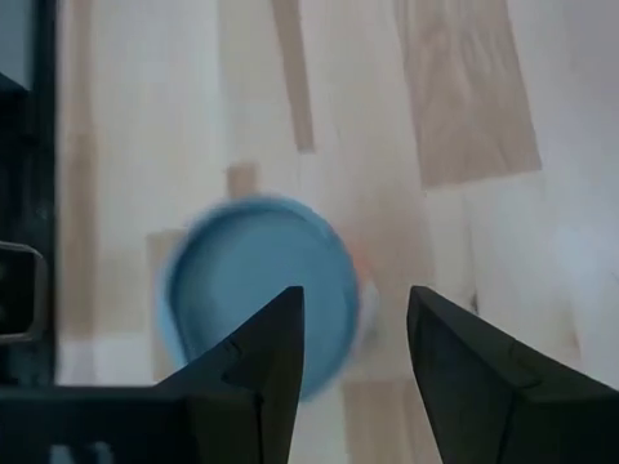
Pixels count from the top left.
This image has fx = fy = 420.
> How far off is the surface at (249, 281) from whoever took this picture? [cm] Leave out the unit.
12.7
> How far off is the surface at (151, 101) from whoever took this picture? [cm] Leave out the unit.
19.8
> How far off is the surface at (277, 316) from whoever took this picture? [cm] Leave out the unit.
8.4
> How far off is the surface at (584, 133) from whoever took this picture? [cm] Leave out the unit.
14.7
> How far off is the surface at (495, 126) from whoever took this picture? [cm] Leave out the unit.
15.5
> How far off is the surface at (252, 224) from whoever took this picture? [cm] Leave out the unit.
12.7
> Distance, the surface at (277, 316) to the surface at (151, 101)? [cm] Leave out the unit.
15.3
